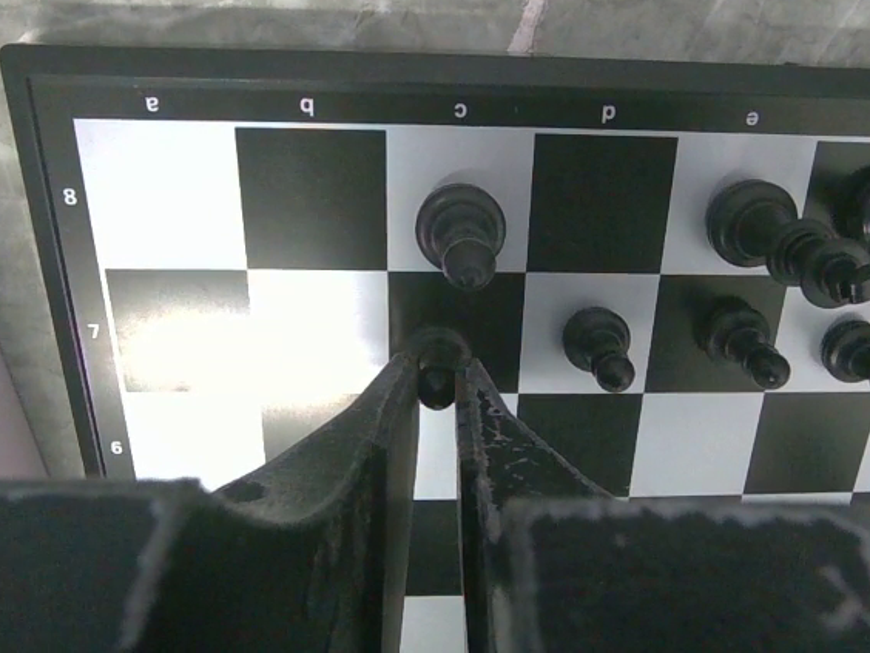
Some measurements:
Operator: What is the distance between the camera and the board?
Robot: It's about 142mm away.
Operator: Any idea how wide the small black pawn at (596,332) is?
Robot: It's about 15mm across.
